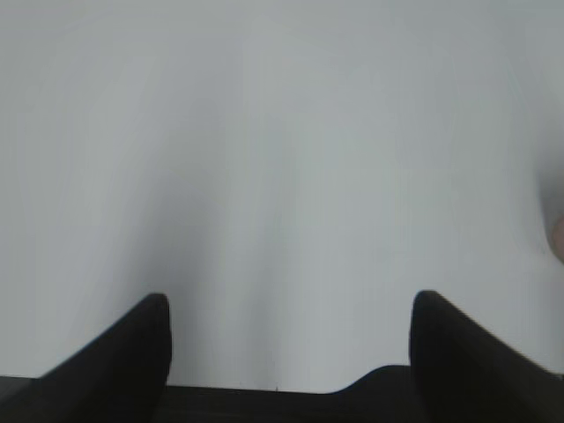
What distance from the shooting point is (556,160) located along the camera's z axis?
46.1 cm

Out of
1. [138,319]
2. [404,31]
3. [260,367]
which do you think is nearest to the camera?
[138,319]

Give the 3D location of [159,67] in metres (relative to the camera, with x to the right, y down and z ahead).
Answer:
(-0.125, -0.132, 0.445)

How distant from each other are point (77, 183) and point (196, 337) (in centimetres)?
17.0

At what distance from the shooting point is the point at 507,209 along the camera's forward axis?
0.430 meters

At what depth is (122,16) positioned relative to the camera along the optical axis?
1.526 ft

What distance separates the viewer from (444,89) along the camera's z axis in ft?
1.579

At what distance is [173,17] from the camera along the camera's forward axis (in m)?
0.474

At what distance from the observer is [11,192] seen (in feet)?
1.223

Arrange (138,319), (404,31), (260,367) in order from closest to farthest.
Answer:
(138,319) → (260,367) → (404,31)

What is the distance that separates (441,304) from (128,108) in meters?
0.382

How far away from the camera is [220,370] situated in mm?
335

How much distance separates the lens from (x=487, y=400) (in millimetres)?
80

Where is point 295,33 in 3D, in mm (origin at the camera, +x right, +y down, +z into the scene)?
(15, -184, 487)

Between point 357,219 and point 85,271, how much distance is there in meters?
0.237

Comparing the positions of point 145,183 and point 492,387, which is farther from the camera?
point 145,183

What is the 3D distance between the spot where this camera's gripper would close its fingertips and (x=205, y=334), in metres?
0.245

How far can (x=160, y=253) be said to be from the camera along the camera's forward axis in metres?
0.367

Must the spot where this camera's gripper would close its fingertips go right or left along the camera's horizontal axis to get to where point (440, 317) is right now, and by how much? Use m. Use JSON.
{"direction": "right", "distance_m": 0.034}

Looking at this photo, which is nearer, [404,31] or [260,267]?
[260,267]

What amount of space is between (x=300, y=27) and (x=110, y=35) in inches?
7.99

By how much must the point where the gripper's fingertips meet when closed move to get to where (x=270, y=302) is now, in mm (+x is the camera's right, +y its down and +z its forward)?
(-13, 53, 242)

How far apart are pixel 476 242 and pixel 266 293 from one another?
0.672 feet

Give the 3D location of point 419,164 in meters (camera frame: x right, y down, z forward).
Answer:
(0.139, -0.033, 0.438)

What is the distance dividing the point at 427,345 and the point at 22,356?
32.4 cm

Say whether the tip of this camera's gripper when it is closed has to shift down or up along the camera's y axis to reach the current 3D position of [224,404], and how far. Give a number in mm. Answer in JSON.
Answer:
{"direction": "down", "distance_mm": 120}

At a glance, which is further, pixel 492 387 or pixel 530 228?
pixel 530 228
